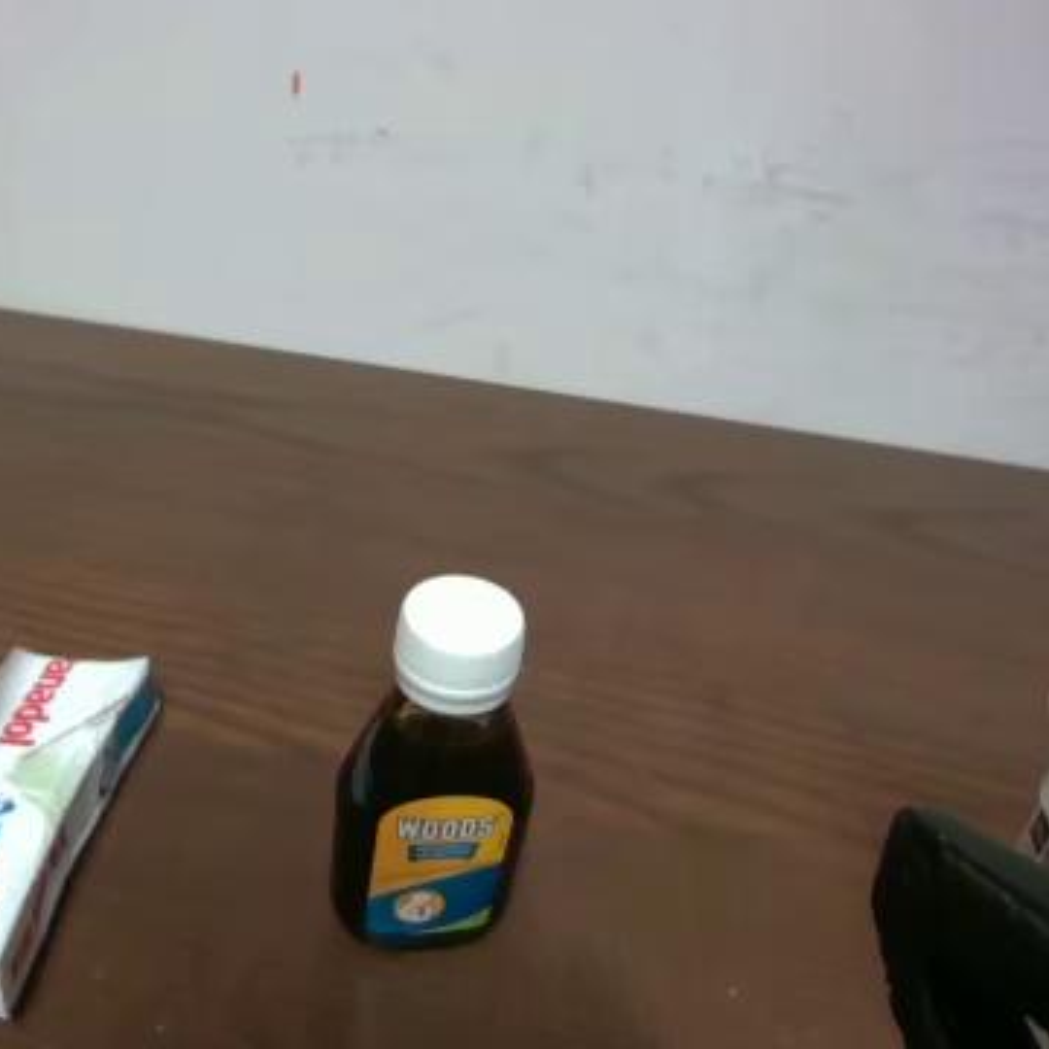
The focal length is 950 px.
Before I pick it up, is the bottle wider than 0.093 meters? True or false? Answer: False.
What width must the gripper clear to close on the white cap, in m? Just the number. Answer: 0.028
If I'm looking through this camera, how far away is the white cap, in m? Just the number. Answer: 0.221
